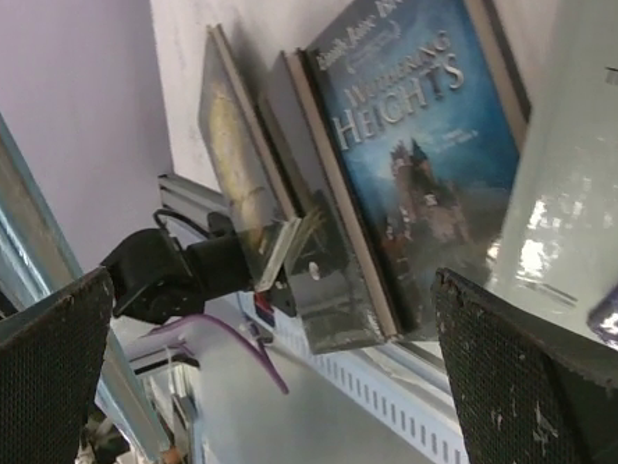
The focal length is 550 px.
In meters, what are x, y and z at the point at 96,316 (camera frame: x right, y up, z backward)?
(-0.052, -0.021, -0.131)

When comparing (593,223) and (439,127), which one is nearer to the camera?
(593,223)

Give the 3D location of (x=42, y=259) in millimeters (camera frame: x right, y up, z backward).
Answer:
(-77, -8, -153)

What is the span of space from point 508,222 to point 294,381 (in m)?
0.382

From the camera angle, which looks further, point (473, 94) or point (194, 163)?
point (194, 163)

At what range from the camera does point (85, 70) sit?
2.466ft

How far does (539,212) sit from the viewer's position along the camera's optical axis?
24.4 centimetres

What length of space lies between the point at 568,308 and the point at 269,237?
10.46 inches

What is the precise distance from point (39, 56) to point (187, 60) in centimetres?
24.3

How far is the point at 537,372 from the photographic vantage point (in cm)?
9.2

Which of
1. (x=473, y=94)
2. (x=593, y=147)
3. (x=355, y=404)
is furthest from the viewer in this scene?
(x=355, y=404)

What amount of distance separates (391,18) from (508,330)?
0.807ft

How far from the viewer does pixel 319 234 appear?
1.305ft

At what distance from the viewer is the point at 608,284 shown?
0.214 meters

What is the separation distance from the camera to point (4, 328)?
0.326 ft

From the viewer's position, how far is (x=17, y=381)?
0.091 metres

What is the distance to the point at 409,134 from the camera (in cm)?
31.6

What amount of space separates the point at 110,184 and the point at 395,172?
0.595 meters

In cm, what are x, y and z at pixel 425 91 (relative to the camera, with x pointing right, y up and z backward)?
(6.3, 7.7, -29.8)

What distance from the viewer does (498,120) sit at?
10.42 inches

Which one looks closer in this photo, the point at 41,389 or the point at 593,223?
the point at 41,389

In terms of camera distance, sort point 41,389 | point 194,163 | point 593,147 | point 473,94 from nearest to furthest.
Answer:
1. point 41,389
2. point 593,147
3. point 473,94
4. point 194,163

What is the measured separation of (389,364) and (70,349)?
340 mm
